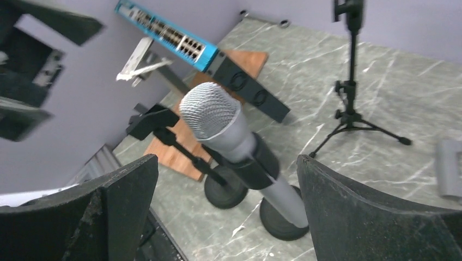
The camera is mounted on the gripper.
> Which side of centre, right or left, is the only one the part of the stand @ column 348, row 117 is absent from?
left
> To approach the stand @ column 348, row 117, should a gripper at the image's centre head right or left in the picture?
right
